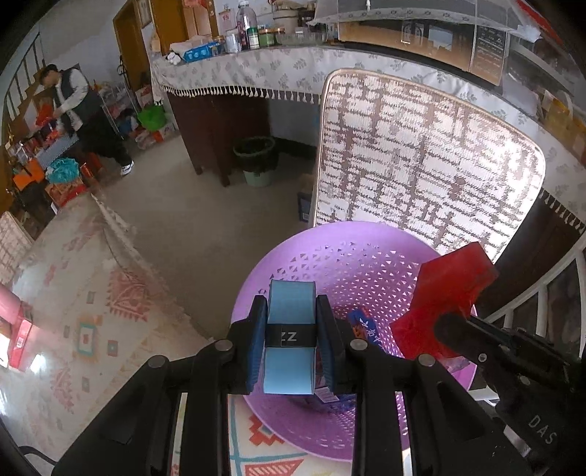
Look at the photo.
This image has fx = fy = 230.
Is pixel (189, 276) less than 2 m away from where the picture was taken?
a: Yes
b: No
a
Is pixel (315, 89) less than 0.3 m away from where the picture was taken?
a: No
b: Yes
a
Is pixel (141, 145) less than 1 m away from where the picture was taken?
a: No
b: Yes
a
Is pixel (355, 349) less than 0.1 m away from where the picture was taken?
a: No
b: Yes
b
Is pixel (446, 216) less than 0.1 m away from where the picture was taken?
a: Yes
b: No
b
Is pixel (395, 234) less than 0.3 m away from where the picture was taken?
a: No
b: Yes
b
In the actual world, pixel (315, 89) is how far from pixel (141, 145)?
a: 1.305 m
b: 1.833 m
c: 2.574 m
c
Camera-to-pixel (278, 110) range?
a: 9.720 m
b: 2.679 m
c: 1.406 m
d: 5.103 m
c
